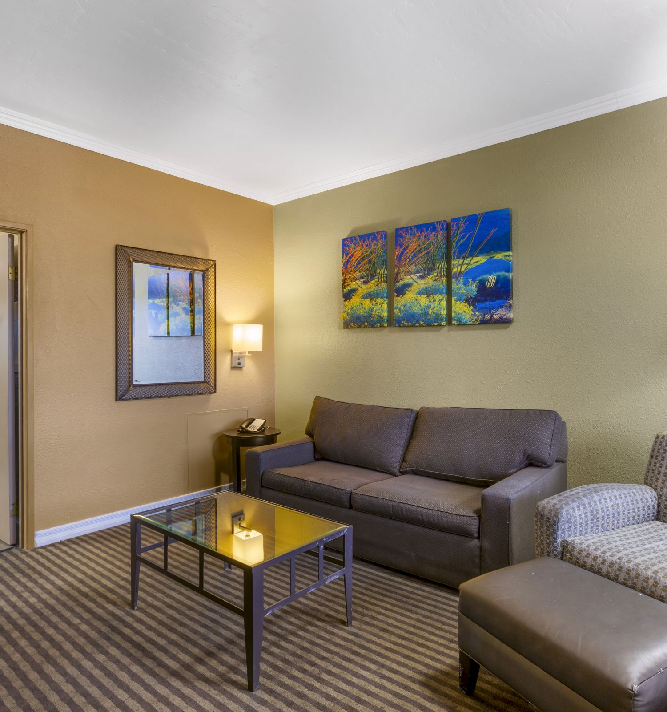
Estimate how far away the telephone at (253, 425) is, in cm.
415.2
